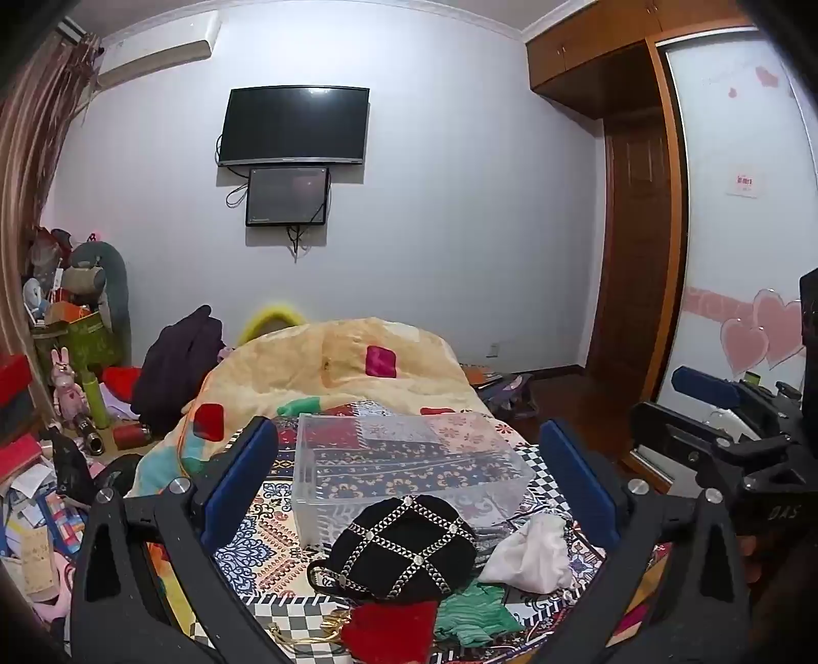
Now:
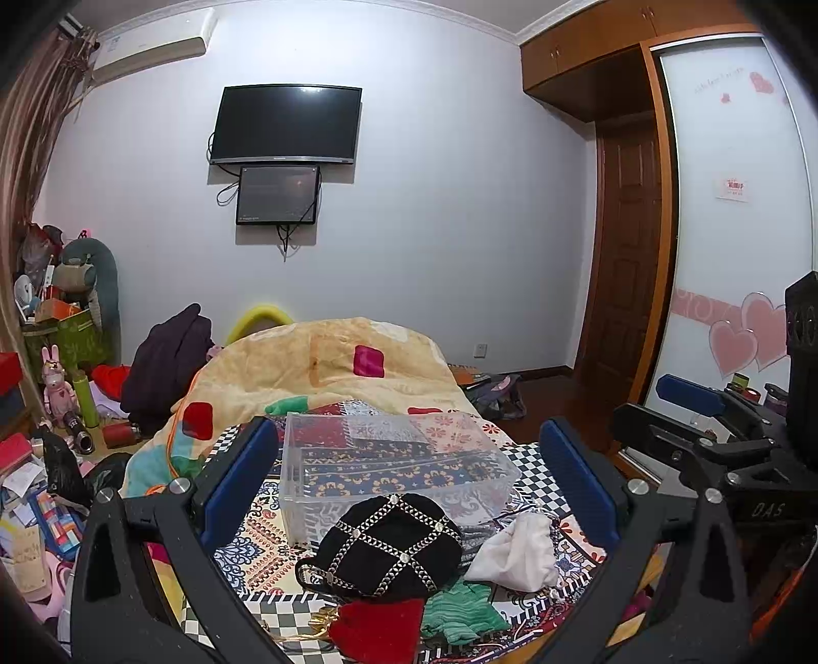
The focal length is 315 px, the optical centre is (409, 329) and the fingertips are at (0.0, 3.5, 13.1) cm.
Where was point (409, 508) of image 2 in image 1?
[423, 510]
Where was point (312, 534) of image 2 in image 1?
[324, 536]
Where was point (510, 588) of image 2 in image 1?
[524, 590]
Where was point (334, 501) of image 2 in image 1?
[347, 503]
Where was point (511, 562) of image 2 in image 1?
[525, 563]
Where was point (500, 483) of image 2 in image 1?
[514, 484]
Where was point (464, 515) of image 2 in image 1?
[478, 516]
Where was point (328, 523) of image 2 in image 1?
[341, 525]
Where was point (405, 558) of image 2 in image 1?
[419, 561]
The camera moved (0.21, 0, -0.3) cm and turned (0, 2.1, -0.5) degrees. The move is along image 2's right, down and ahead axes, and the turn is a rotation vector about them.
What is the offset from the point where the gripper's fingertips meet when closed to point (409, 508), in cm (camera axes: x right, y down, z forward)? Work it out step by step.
Same point in image 1: (423, 510)
Lens distortion: too large to triangulate
Depth by eye ~ 24.8 cm
Right of the camera ~ 0.0 cm
Down from the camera ~ 16.0 cm
From the fingertips = (right, down, depth) - fingertips = (0.0, 16.0, 24.8) - (0.0, 3.5, 13.1) = (0.0, 12.5, 11.7) cm
Would closing now pinch that exact spot? no
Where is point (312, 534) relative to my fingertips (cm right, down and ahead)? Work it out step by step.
Same point in image 1: (324, 536)
Lens distortion: too large to triangulate
Depth by eye ~ 25.8 cm
Right of the camera ~ -9.9 cm
Down from the camera ~ 20.7 cm
From the fingertips = (right, down, depth) - fingertips = (-9.9, 20.7, 25.8) - (0.0, 3.5, 13.1) = (-9.9, 17.2, 12.7) cm
Would closing now pinch that exact spot? no
